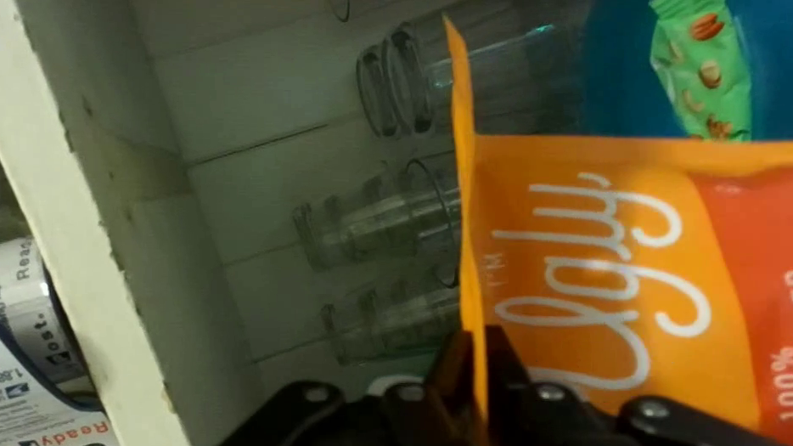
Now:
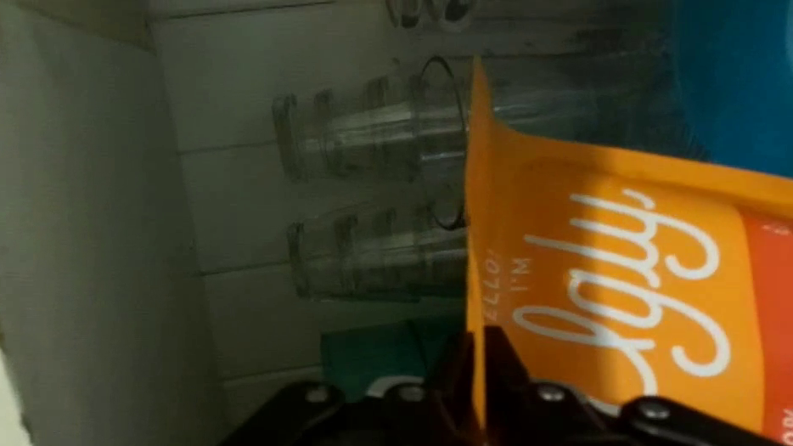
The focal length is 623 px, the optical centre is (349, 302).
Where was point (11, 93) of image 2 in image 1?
[147, 258]
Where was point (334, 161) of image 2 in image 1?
[349, 250]
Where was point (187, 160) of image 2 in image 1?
[230, 270]
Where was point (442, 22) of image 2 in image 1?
[414, 134]
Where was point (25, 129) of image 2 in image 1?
[156, 278]
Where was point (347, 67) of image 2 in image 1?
[346, 173]
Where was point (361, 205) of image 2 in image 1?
[377, 280]
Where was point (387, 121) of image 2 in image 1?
[386, 210]
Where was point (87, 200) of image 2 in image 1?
[188, 316]
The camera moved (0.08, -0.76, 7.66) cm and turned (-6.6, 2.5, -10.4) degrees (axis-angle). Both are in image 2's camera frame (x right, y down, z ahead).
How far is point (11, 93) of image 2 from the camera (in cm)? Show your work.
Match in image 1: (147, 258)
Lens distortion: small
With the camera's turn undone = (147, 258) rotated by (6.6, -2.5, 10.4) degrees = (131, 144)
Parallax in x = 131 - 11 = 120 px
Pixels from centre = 131 - 349 = -218 px
Depth = (focal length × move right - pixels from centre × move ahead) / parallax = (623 × 0.08 - (-218) × 7.66) / 120 = (49.84 - (-1669.88)) / 120 = 1719.72 / 120 = 14.3 cm
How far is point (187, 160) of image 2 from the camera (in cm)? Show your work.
Match in image 1: (230, 270)
Lens distortion: small
With the camera's turn undone = (230, 270) rotated by (6.6, -2.5, 10.4) degrees = (214, 173)
Parallax in x = 214 - 187 = 27 px
Pixels from centre = 214 - 349 = -135 px
Depth = (focal length × move right - pixels from centre × move ahead) / parallax = (623 × 0.08 - (-135) × 7.66) / 27 = (49.84 - (-1034.1)) / 27 = 1083.94 / 27 = 40.1 cm
